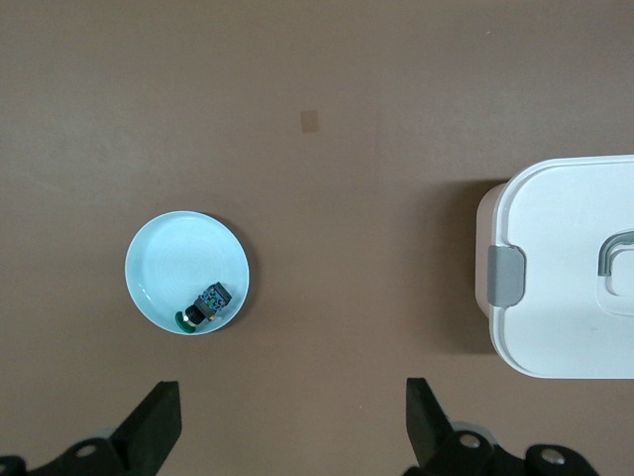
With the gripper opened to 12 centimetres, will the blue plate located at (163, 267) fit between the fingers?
No.

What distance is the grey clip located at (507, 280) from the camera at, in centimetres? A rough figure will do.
40

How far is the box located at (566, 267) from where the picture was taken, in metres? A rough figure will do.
0.39

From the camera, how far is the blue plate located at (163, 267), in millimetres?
574

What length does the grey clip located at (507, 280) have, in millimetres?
66

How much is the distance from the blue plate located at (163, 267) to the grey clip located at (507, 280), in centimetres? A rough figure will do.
46

